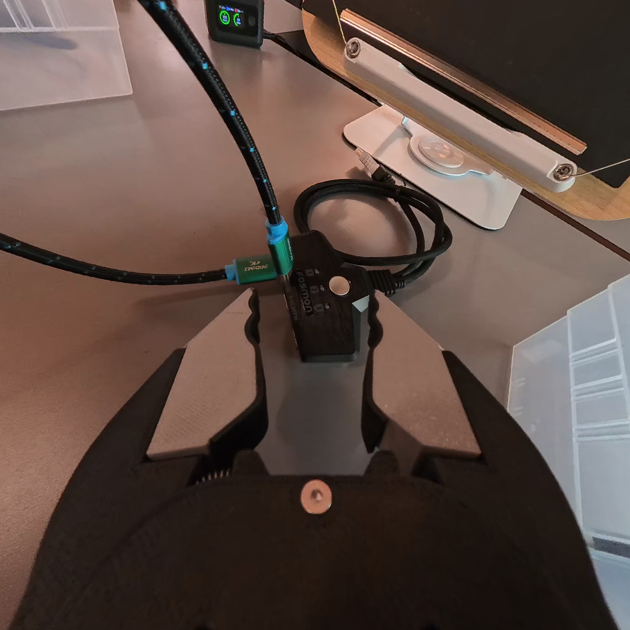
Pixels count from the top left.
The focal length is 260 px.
- Estimate the true distance between the black switch near (324,306) and the white monitor stand near (443,160).
- 28.9 cm
- how far away is the spot at pixel (612,461) from the camera in this shot
- 11.5 cm
- Estimate the distance between the camera and the black switch near (324,306).
- 17.0 cm
- What depth would a depth sensor at the camera report for the small lit display near (235,20)?
- 36.1 cm
- How far is the white monitor stand near (443,160) from me, looking through this camera?
- 32.9 cm
- What's the range from the camera to the spot at pixel (244,452)?
- 6.0 cm
- the depth at the spot at pixel (29,460)?
- 12.5 cm
- What depth would a depth sensor at the camera report for the spot at pixel (556,304)?
- 26.2 cm
